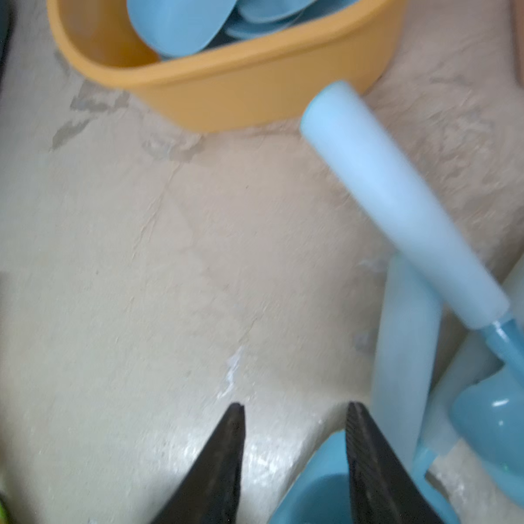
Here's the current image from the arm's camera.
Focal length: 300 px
Query: Shift needed to aim at the yellow box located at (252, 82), excluding any forward motion? Round it.
Result: 0.02 m left, 0.09 m up
Query: Along the approach direction, how far is the yellow box past the fingertips? Round it.
Result: 0.08 m
